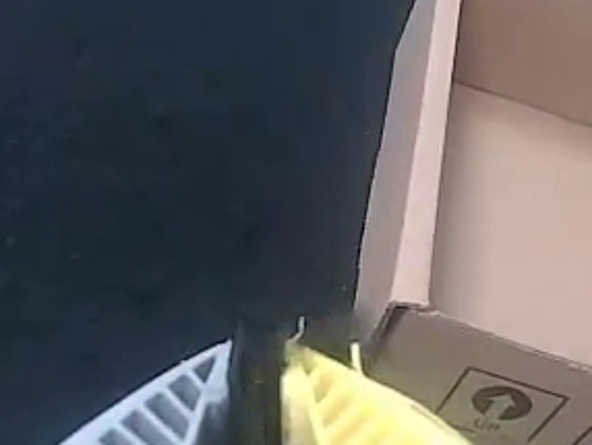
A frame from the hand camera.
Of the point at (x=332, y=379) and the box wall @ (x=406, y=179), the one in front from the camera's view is the point at (x=332, y=379).
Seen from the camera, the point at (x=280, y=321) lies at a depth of 25.1 cm.
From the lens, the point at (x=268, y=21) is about 33.1 cm away.
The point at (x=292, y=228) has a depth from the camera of 27.3 cm.
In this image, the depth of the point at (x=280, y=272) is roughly 26.2 cm.
